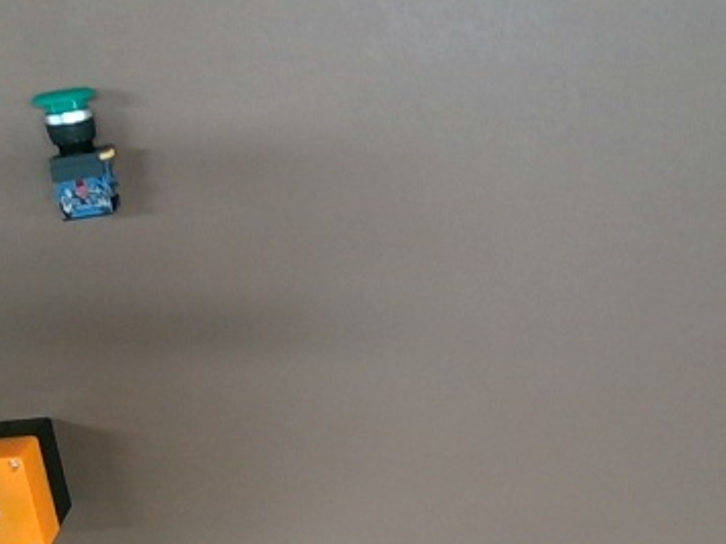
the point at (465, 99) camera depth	0.52 m
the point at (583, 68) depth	0.52 m
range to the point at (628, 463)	0.59 m
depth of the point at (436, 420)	0.58 m
